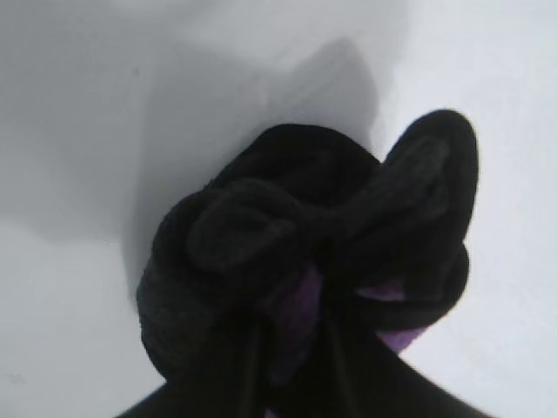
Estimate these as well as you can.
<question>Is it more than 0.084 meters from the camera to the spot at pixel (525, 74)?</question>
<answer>Yes.</answer>
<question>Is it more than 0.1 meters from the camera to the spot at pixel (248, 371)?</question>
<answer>No.</answer>
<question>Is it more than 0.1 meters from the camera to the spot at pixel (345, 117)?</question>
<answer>Yes.</answer>
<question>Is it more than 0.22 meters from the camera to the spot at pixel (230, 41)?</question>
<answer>No.</answer>
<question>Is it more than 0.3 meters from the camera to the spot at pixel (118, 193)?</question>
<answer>No.</answer>
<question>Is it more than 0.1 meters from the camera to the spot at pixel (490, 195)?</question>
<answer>Yes.</answer>
